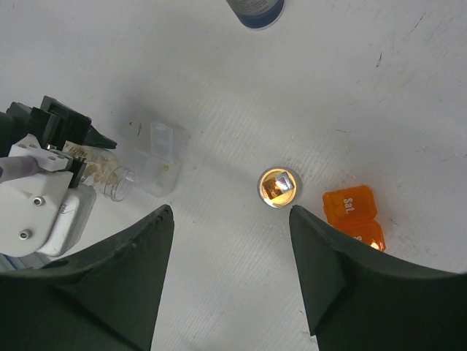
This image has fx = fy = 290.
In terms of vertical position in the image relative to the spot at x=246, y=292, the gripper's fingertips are further up.
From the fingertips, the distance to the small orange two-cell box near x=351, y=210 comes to 5 in.
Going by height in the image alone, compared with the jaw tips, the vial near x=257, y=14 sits higher.
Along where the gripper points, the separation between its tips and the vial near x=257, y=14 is 8 in.
